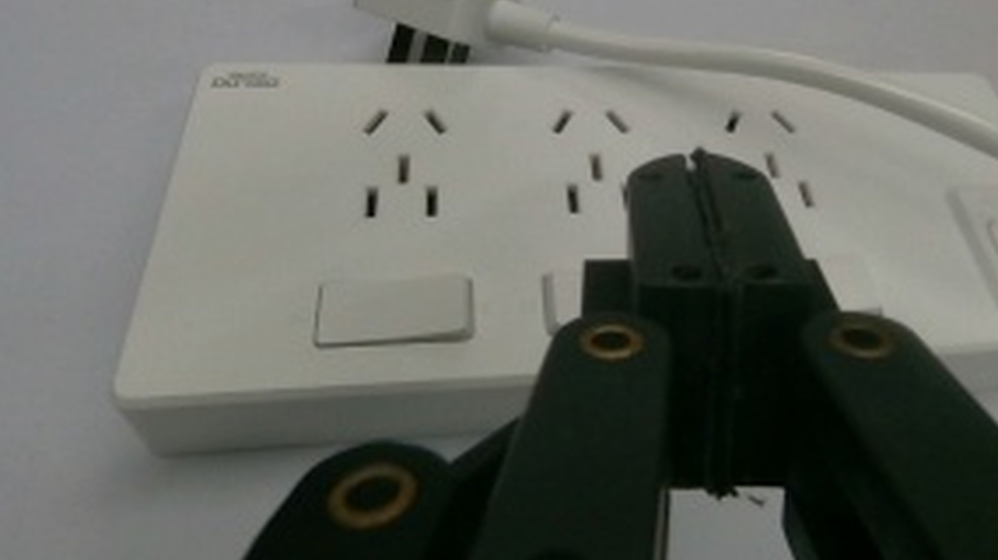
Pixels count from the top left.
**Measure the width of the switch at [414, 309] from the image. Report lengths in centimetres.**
1.2 cm

